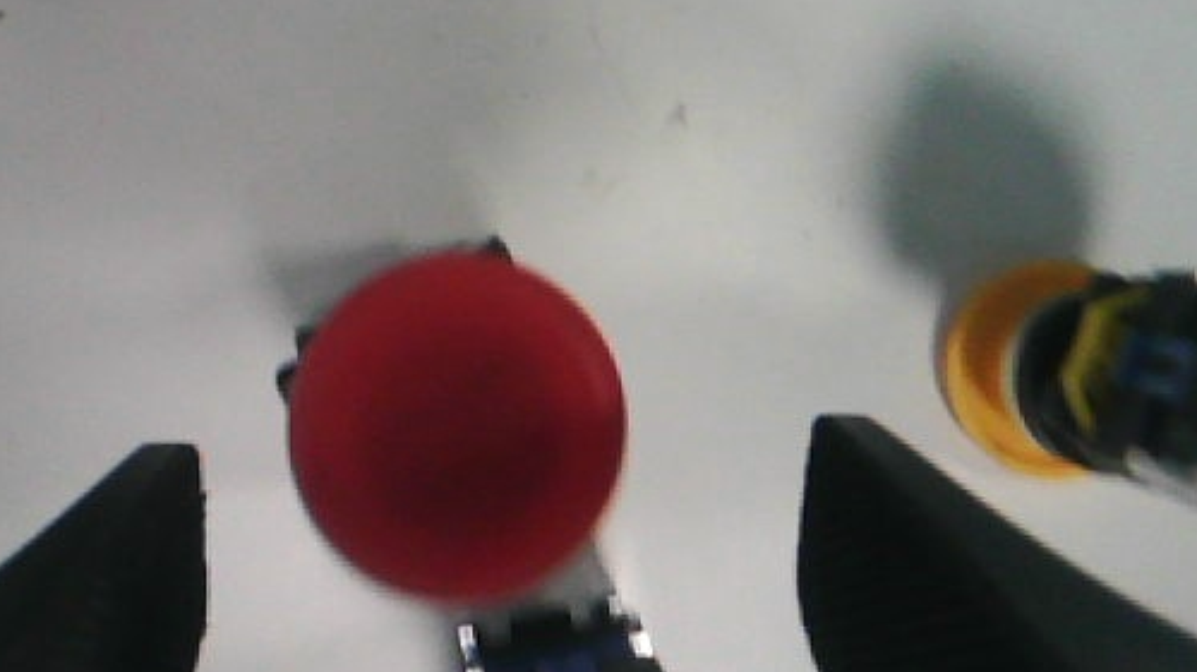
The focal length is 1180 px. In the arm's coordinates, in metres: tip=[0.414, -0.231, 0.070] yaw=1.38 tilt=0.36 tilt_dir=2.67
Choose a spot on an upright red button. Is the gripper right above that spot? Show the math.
Upright red button: pixel (454, 423)
Spot straight below the gripper: (497, 495)
Offset right in the image ≈ -0.006 m
Offset up in the image ≈ 0.008 m
Image right, in the arm's axes = (cos(yaw), sin(yaw)) = (cos(1.38), sin(1.38)) = (0.190, 0.982)
Image up, in the arm's axes = (-sin(yaw), cos(yaw)) = (-0.982, 0.190)
Move = offset right × image right + offset up × image up = -0.006 × (0.190, 0.982) + 0.008 × (-0.982, 0.190) = (-0.009, -0.004) m
Goal = tip + move = (0.414, -0.231) + (-0.009, -0.004) = (0.405, -0.235) m
Distance to move = √((-0.009)² + (-0.004)²) = 0.010 m
Lined up (within 0.02 m)? 0.010 < 0.02, so yes
